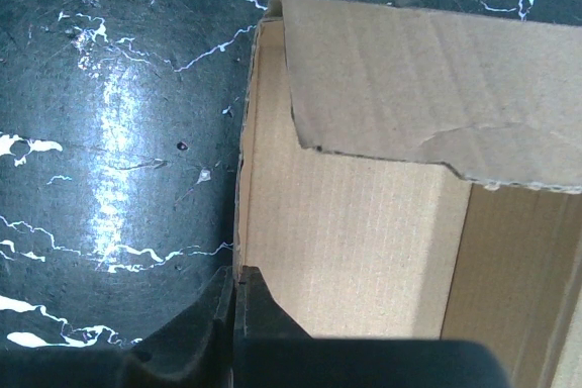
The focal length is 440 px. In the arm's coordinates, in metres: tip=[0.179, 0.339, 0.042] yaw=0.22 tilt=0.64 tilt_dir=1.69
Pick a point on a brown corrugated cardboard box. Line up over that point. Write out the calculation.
Brown corrugated cardboard box: at (462, 204)
Going straight down, the gripper lands at: (234, 257)
Error right in the image: about 0.090 m
Error up in the image: about 0.019 m
Image right, in the arm's axes = (cos(yaw), sin(yaw)) = (cos(0.22), sin(0.22)) = (0.976, 0.218)
Image up, in the arm's axes = (-sin(yaw), cos(yaw)) = (-0.218, 0.976)
Move = error right * image right + error up * image up = 0.090 * (0.976, 0.218) + 0.019 * (-0.218, 0.976) = (0.084, 0.038) m
New position = tip + move = (0.179, 0.339) + (0.084, 0.038) = (0.263, 0.377) m
Length of the move = sqrt(0.084^2 + 0.038^2) = 0.092 m
Lined up before moving (within 0.02 m)? 0.092 >= 0.02, so no
